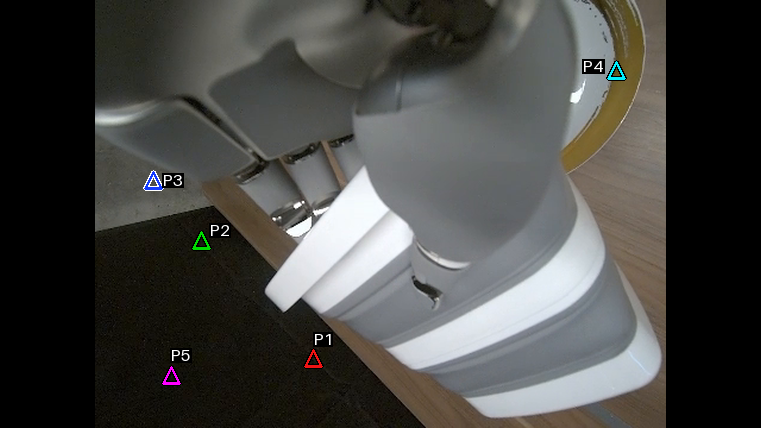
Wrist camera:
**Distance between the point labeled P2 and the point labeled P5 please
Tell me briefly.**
About 42.7 centimeters.

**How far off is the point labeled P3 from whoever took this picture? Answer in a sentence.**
I'd estimate 87.6 centimeters.

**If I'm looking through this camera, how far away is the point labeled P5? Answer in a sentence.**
Its depth is about 49.8 centimeters.

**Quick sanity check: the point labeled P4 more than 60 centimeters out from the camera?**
no

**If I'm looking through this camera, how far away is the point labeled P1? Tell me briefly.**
About 59.7 centimeters from the camera.

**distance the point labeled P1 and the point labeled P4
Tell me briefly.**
roughly 67.9 centimeters

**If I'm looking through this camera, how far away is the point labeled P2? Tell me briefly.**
83.3 centimeters.

